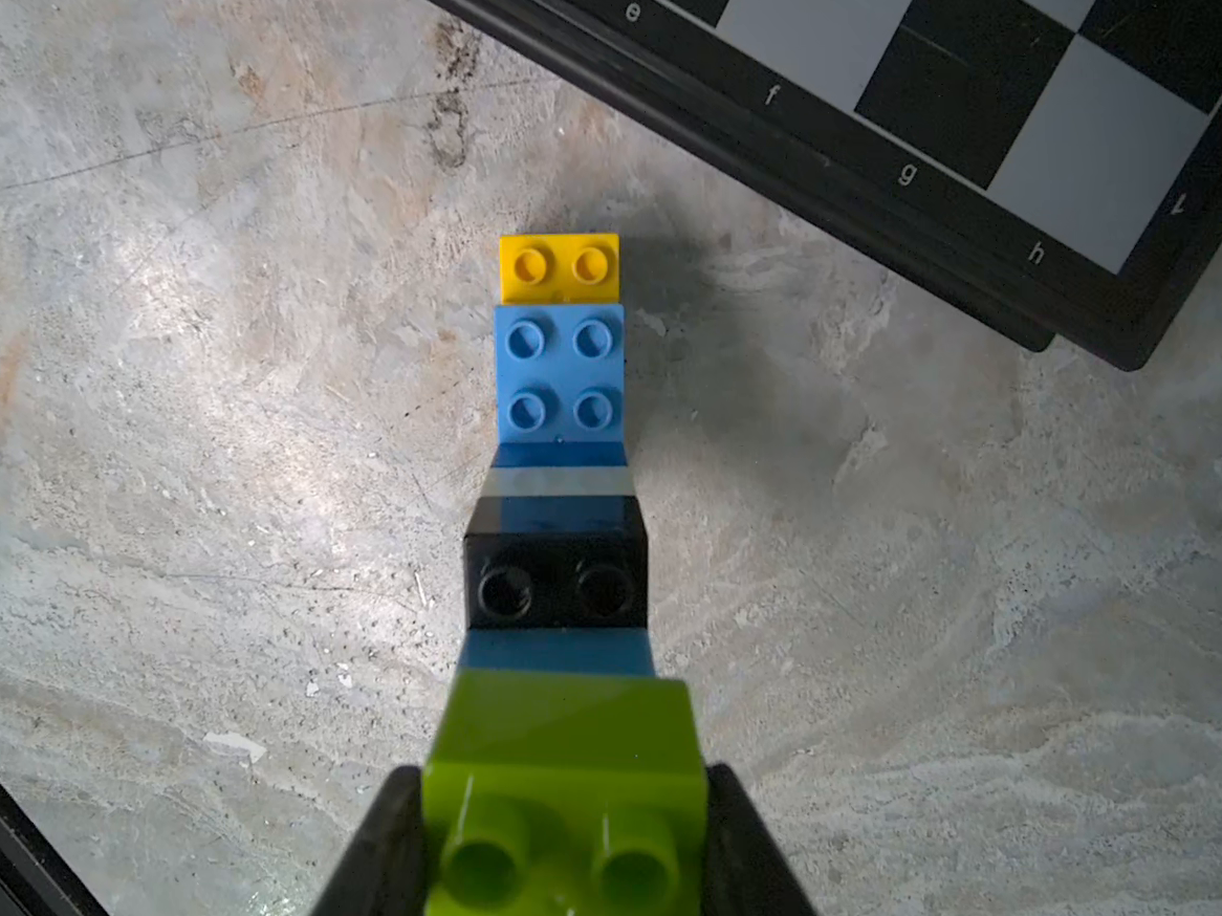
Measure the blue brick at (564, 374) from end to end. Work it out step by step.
Real size ≈ 2.9 cm
Opposite edges: (496, 374), (623, 374)
Apparent size = 623 - 496 = 127 px
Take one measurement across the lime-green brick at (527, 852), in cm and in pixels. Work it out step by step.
Real size ≈ 3.0 cm
Opposite edges: (429, 852), (700, 852)
Apparent size = 700 - 429 = 271 px
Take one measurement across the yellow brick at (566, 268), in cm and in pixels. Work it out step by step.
Real size ≈ 3.0 cm
Opposite edges: (500, 270), (618, 268)
Apparent size = √((618 - 500)² + (270 - 268)²) = 118 px
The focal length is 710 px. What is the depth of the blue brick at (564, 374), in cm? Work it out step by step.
Distance from the camera = focal length · real size / apparent size = 710 · 2.9 / 127 = 16.2 cm
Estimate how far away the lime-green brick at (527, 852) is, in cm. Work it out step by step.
Distance from the camera = focal length · real size / apparent size = 710 · 3.0 / 271 = 7.9 cm
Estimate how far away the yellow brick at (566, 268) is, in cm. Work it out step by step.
Distance from the camera = focal length · real size / apparent size = 710 · 3.0 / 118 = 18.1 cm
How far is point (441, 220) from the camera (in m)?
0.222
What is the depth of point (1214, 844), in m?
0.271
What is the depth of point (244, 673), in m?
0.257
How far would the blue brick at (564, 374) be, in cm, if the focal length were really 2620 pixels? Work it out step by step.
Distance from the camera = focal length · real size / apparent size = 2620 · 2.9 / 127 = 59.8 cm
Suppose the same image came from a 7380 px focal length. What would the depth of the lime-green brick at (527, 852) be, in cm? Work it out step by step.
Distance from the camera = focal length · real size / apparent size = 7380 · 3.0 / 271 = 81.7 cm
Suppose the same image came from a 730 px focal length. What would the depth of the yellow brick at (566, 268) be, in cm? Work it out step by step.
Distance from the camera = focal length · real size / apparent size = 730 · 3.0 / 118 = 18.6 cm
